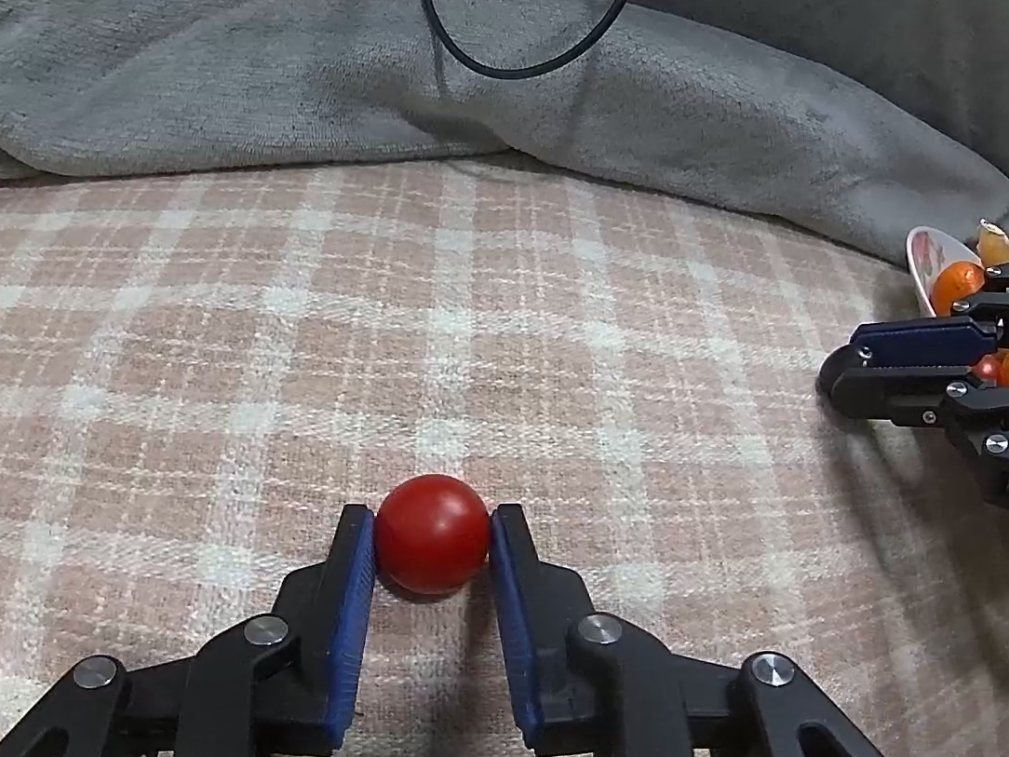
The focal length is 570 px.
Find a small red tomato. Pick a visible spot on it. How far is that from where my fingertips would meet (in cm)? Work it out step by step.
Where the fingertips would meet: pixel (432, 523), depth ~ 13.1 cm
Small red tomato: pixel (431, 534), depth ~ 11.3 cm
Forward = object depth - fingertip depth = 11.3 - 13.1 = -1.8 cm
Right of the fingertips ~ 0.0 cm
Down from the fingertips ~ -0.2 cm
Distance = sqrt(forward**2 + right**2 + down**2) = sqrt((-1.8)**2 + 0.0**2 + (-0.2)**2) = 1.8 cm
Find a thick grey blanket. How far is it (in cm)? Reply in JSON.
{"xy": [296, 64], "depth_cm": 18.2}
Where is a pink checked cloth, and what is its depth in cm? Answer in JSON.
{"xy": [221, 353], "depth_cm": 14.9}
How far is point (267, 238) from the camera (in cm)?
17.7
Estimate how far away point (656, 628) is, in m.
0.122
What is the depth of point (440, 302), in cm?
17.2
